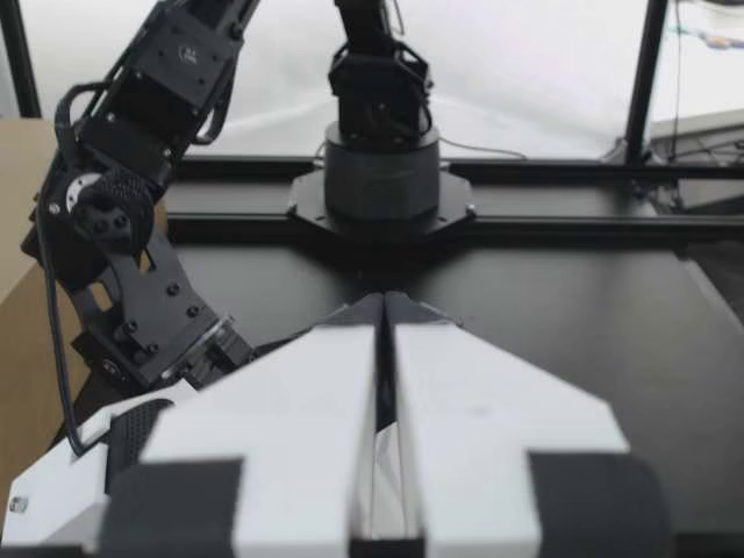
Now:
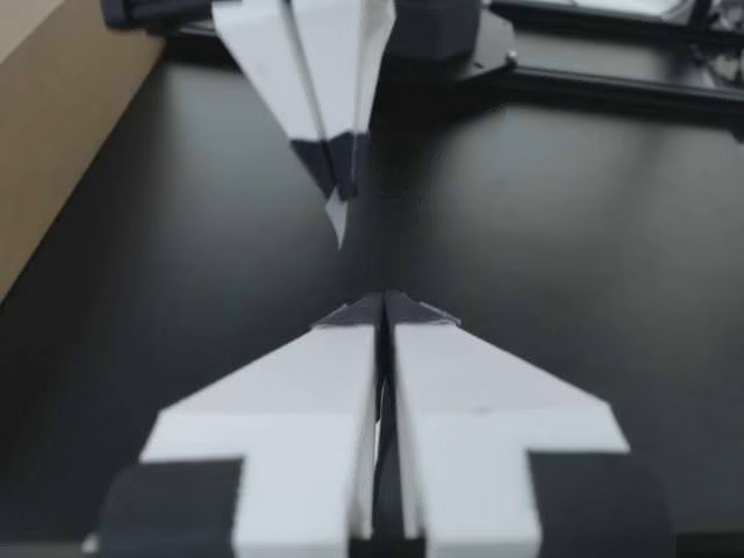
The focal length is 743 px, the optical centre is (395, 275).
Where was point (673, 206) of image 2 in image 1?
[631, 321]
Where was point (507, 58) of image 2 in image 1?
[467, 210]
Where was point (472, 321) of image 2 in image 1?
hidden
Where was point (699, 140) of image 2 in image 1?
[647, 261]
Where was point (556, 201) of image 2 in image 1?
[525, 328]
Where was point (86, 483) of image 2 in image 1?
out of view
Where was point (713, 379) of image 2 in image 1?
[684, 469]
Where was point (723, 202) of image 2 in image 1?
[675, 313]
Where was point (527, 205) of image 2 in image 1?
[499, 334]
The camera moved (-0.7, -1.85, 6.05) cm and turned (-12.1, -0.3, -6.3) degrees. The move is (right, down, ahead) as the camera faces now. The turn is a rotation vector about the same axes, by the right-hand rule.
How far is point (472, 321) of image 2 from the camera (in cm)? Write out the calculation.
In image 1: hidden, so can't triangulate
Estimated depth ≈ 45.6 cm
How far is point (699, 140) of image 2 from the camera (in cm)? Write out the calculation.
In image 1: (647, 261)
Lens distortion: small
Corrected for the turn = (647, 261) rotated by (12.1, 0.3, 6.3) degrees = (666, 130)
Disparity in x = 666 − 699 = -33 px
Pixels from centre = 666 − 395 = 271 px
Depth = (focal length × move right − pixels from centre × move ahead) / disparity = (743 × (-0.7) − 271 × 6.05) / (-33) = (-520.1 − 1639.55) / (-33) = -2159.65 / (-33) = 65.4 cm
